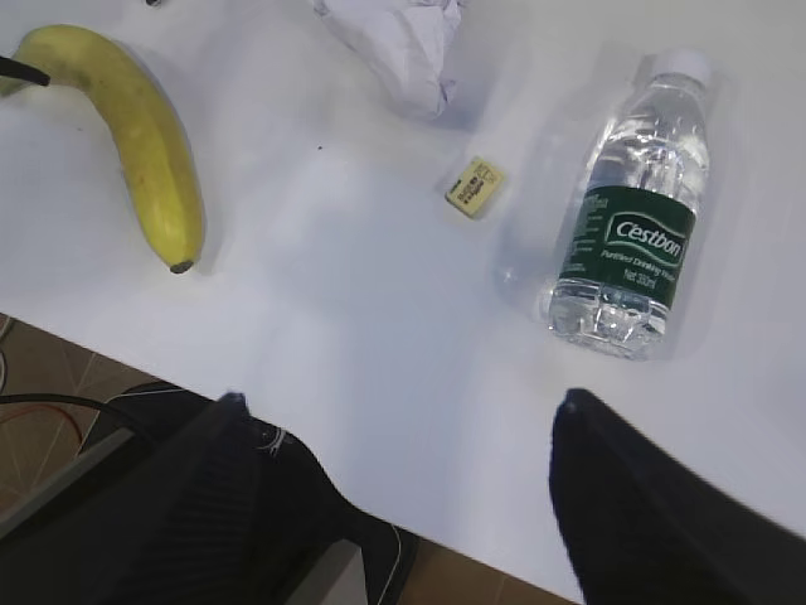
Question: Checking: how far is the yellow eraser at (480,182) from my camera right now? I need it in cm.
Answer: ~37.5 cm.

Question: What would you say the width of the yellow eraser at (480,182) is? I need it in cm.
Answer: ~2.1 cm.

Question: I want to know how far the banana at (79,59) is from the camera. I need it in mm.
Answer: ~380 mm.

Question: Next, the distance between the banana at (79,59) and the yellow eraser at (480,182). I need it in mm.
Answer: ~255 mm.

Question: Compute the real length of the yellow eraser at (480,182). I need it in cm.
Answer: ~3.3 cm.

